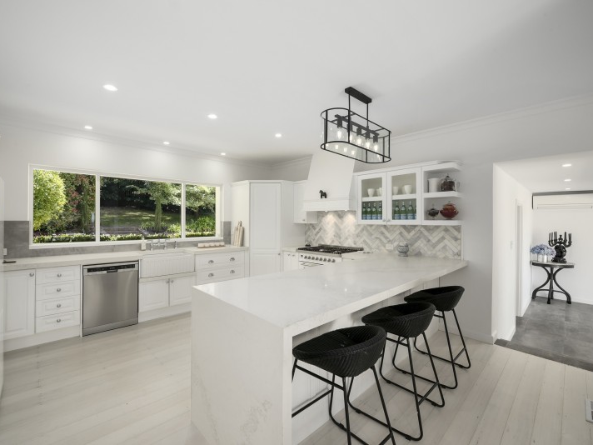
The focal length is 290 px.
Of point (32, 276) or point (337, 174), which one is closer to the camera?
point (32, 276)

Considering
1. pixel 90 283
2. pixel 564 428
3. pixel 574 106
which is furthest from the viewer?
pixel 90 283

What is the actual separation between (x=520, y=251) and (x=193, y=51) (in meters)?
5.73

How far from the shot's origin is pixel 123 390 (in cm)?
239

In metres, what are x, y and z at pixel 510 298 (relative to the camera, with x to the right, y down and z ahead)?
(3.22, 1.16, 4.52)

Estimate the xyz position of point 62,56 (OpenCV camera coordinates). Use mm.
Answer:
(-1716, -1217, 2043)

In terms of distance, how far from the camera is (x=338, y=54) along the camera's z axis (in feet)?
6.83

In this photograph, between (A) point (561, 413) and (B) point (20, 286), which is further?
(B) point (20, 286)

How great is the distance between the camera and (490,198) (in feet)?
11.3

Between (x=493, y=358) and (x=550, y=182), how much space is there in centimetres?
367

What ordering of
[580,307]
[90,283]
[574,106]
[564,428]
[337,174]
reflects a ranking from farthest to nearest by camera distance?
1. [580,307]
2. [337,174]
3. [90,283]
4. [574,106]
5. [564,428]

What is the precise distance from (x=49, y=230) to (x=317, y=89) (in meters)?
3.87

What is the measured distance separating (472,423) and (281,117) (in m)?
3.28

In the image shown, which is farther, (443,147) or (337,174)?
(337,174)

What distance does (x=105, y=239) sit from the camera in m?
4.17

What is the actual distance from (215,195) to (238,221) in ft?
2.35

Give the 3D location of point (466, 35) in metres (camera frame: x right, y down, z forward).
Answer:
(1.08, -1.19, 1.88)

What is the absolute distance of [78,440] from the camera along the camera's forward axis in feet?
6.02

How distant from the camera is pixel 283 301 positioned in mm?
1715

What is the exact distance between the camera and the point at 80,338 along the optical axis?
3.41 m

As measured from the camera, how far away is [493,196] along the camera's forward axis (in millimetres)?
3437

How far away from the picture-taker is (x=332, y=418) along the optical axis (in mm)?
2073

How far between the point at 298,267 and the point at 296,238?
0.79m
